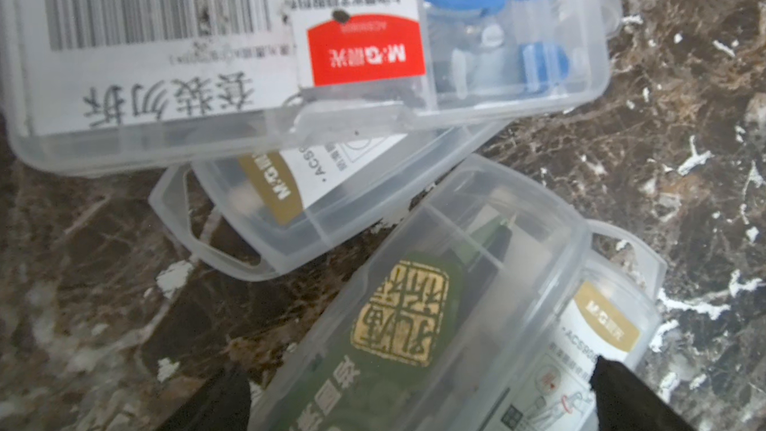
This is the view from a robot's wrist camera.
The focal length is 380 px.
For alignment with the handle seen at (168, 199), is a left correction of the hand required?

yep

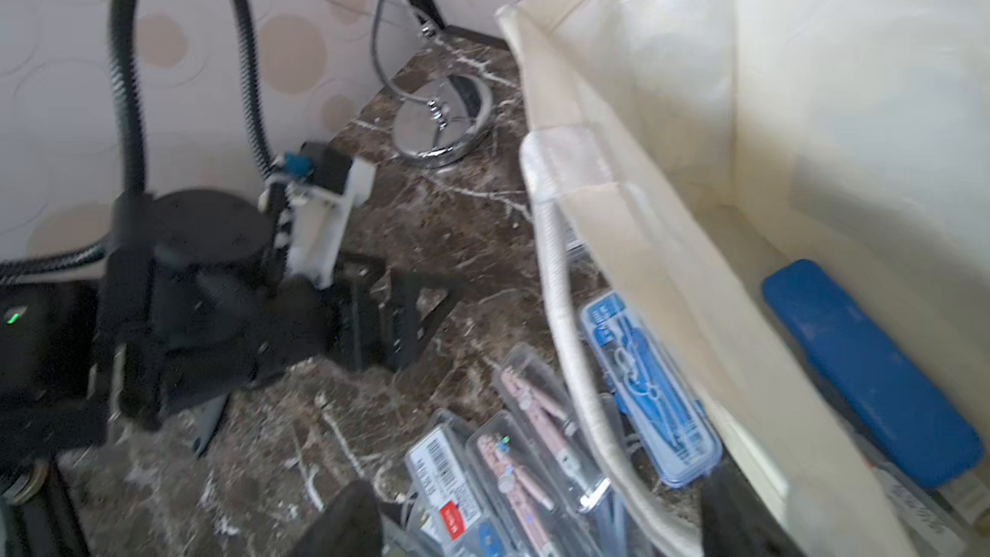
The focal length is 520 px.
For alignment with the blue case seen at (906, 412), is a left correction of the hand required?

nope

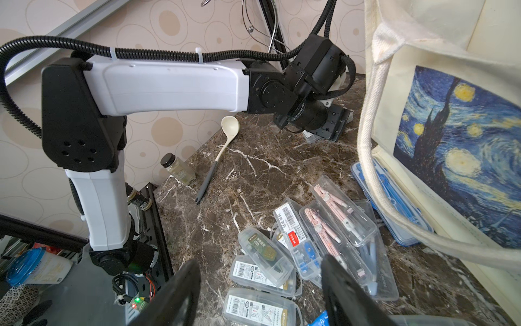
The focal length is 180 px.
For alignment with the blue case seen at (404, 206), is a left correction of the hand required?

nope

